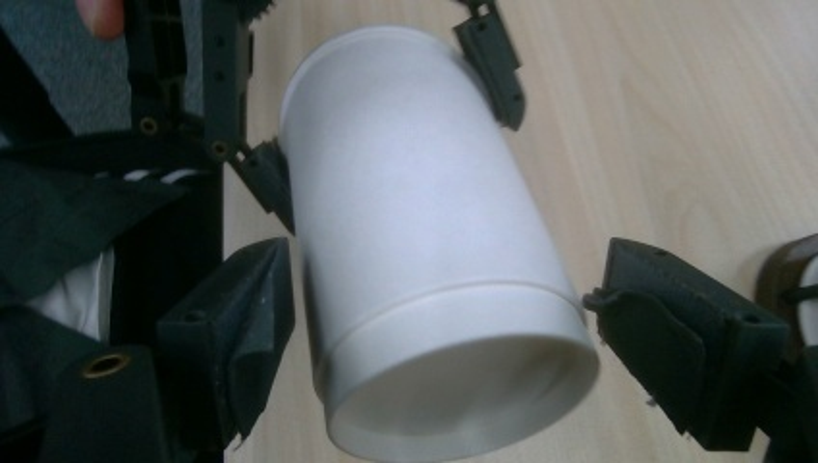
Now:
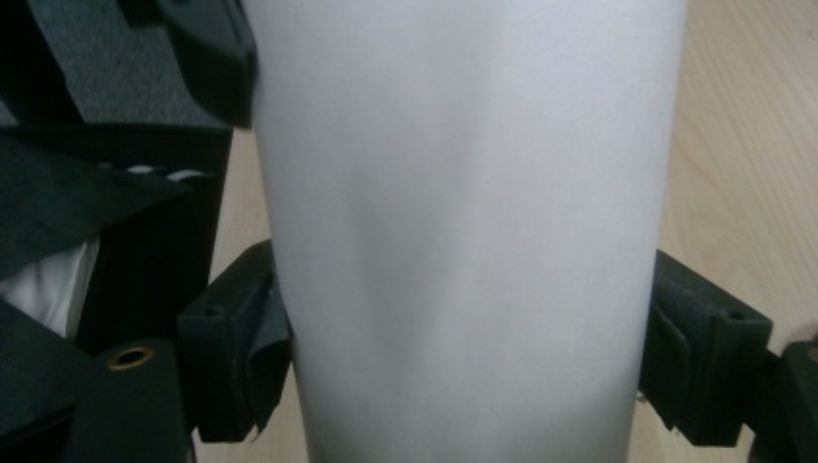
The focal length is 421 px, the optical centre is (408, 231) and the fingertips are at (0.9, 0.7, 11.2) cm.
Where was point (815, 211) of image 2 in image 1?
[766, 144]
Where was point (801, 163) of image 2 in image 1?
[754, 99]
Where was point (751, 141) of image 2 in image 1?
[707, 84]
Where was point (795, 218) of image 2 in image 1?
[749, 154]
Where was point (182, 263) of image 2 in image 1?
[192, 260]
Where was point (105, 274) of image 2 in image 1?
[124, 278]
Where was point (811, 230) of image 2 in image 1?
[763, 163]
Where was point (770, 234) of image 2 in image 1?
[726, 171]
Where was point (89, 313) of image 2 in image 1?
[117, 315]
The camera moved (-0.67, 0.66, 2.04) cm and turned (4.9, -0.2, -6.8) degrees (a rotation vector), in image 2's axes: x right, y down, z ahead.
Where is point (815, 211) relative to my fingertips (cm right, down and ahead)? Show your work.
In image 1: (766, 144)
Lens distortion: small
With the camera's turn undone = (766, 144) rotated by (-4.9, 0.2, 6.8) degrees = (771, 223)
Shift in x = 771 − 815 = -44 px
Pixels from centre = 771 − 408 = 363 px
Depth = (focal length × move right − pixels from centre × move ahead) ÷ shift = (421 × (-0.67) − 363 × 2.04) ÷ (-44) = (-282.07 − 740.52) ÷ (-44) = -1022.59 ÷ (-44) = 23.2 cm
Right of the camera ≈ 22.6 cm
Down from the camera ≈ -1.1 cm
From the fingertips = (right, down, depth) − fingertips = (22.6, -1.1, 23.2) − (0.9, 0.7, 11.2) = (21.7, -1.8, 12.0) cm
Is that point where the fingertips would close? no
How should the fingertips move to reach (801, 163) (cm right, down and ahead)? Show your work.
In image 1: (754, 99)
Lens distortion: small
With the camera's turn undone = (754, 99) rotated by (-4.9, 0.2, 6.8) degrees = (761, 178)
Shift in x = 761 − 801 = -40 px
Pixels from centre = 761 − 408 = 353 px
Depth = (focal length × move right − pixels from centre × move ahead) ÷ shift = (421 × (-0.67) − 353 × 2.04) ÷ (-40) = (-282.07 − 720.12) ÷ (-40) = -1002.19 ÷ (-40) = 25.1 cm
Right of the camera ≈ 23.7 cm
Down from the camera ≈ -4.1 cm
From the fingertips = (right, down, depth) − fingertips = (23.7, -4.1, 25.1) − (0.9, 0.7, 11.2) = (22.8, -4.8, 13.9) cm
Is that point where the fingertips would close? no
